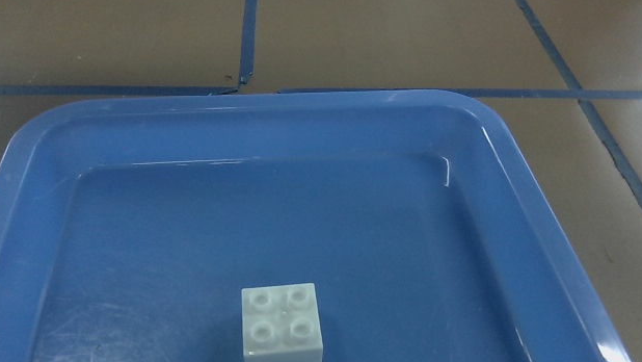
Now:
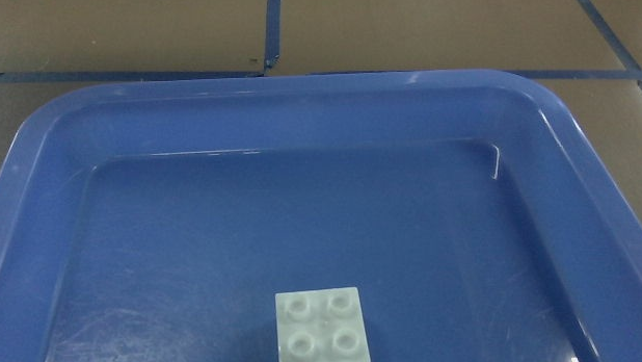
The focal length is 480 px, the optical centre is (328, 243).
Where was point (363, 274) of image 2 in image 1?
[321, 272]
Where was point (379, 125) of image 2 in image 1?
[341, 139]
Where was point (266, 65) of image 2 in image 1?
[240, 81]
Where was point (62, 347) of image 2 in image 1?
[50, 337]
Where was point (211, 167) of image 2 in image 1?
[187, 176]
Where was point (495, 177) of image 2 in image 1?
[446, 185]
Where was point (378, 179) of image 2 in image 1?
[339, 187]
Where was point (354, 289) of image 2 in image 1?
[311, 285]
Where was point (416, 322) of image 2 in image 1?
[367, 315]
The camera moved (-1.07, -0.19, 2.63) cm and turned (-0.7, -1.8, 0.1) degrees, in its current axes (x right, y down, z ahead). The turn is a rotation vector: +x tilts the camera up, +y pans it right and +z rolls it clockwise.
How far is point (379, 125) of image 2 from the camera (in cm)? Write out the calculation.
Same point in image 1: (341, 139)
Lens distortion: small
Without the rotation = (341, 139) rotated by (0.7, 1.8, -0.1) degrees = (356, 133)
Disparity in x = 356 - 379 = -23 px
Pixels from centre = 356 - 328 = 28 px
Depth = (focal length * move right - pixels from centre * move ahead) / disparity = (480 * (-1.07) - 28 * 2.63) / (-23) = (-513.6 - 73.64) / (-23) = -587.24 / (-23) = 25.5 cm
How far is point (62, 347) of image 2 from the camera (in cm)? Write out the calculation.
Same point in image 1: (50, 337)
Lens distortion: small
Without the rotation = (50, 337) rotated by (0.7, 1.8, -0.1) degrees = (71, 330)
Disparity in y = 330 - 347 = -17 px
Pixels from centre = 330 - 243 = 87 px
Depth = (focal length * move down - pixels from centre * move ahead) / disparity = (480 * (-0.19) - 87 * 2.63) / (-17) = (-91.2 - 228.81) / (-17) = -320.01 / (-17) = 18.8 cm
